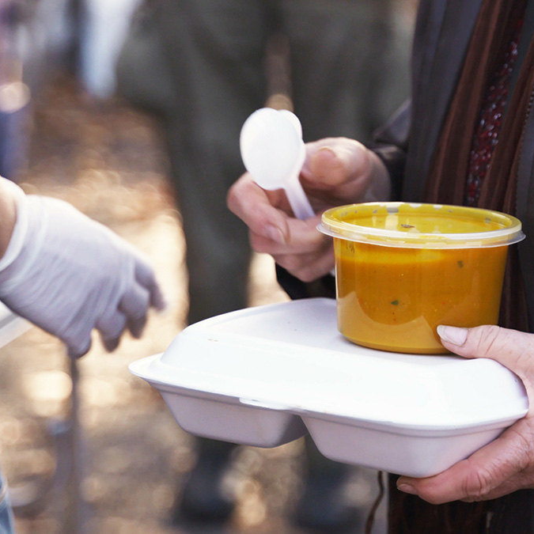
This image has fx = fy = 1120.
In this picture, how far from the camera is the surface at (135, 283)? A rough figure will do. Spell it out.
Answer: Eighty-nine centimetres.
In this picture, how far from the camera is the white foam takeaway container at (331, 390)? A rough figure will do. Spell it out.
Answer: Fifty-eight centimetres.
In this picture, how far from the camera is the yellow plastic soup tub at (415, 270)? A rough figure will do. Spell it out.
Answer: Sixty centimetres.
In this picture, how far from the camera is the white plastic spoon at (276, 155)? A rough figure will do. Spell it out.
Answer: Sixty-six centimetres.
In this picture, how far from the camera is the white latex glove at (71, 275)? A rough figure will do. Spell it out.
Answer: Eighty-one centimetres.
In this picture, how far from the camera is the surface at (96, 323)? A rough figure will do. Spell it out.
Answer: Eighty-six centimetres.
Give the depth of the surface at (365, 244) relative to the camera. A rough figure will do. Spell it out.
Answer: Sixty-one centimetres.
